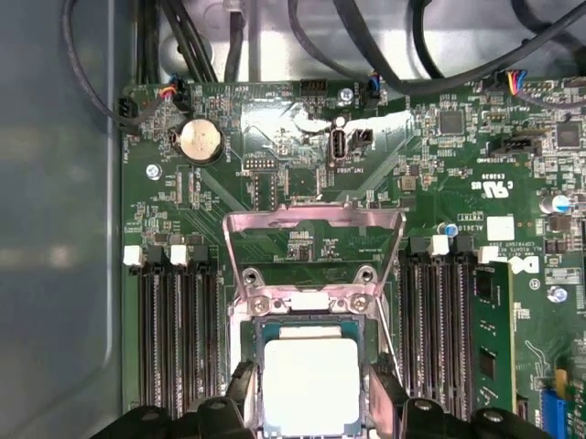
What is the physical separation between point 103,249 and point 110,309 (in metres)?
0.03

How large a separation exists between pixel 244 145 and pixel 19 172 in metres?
0.09

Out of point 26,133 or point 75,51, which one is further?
point 75,51

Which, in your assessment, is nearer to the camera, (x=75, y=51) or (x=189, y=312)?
(x=75, y=51)

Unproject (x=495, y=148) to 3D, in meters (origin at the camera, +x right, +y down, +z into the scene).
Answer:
(0.102, -0.038, 0.180)

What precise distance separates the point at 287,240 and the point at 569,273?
0.463 ft

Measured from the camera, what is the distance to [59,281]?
13.5cm

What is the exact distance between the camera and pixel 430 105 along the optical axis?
0.18m

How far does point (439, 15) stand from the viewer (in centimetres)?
19.7

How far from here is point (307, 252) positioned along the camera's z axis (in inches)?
7.01

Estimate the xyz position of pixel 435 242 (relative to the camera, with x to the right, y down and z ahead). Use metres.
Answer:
(0.063, 0.008, 0.160)

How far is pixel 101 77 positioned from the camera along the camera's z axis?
16.6 centimetres

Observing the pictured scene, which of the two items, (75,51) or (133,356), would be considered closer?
(75,51)

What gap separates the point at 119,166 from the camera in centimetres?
17.9

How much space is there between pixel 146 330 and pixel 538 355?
0.19 meters

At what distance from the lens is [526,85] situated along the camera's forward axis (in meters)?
0.18

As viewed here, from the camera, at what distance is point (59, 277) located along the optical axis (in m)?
0.14
